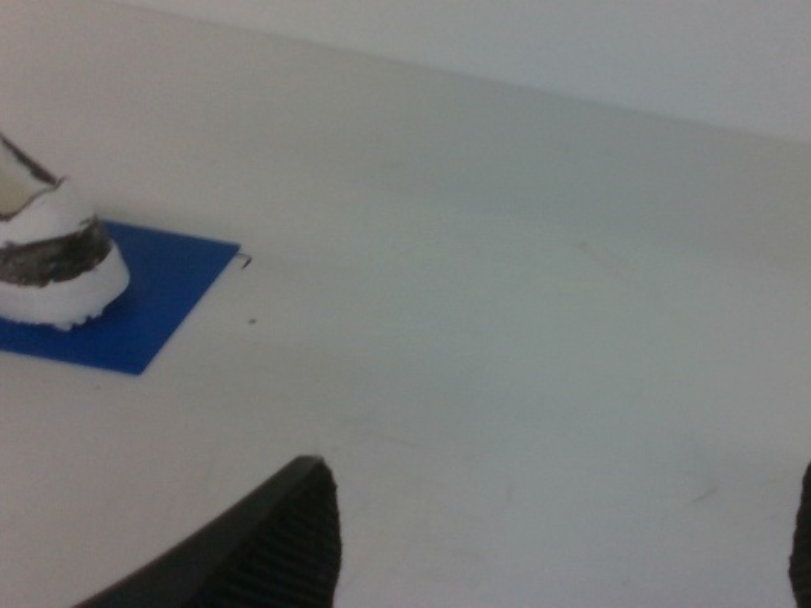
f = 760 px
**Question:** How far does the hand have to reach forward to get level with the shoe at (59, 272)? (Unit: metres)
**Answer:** 0.20

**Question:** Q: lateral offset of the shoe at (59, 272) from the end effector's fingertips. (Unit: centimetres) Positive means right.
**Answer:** -20

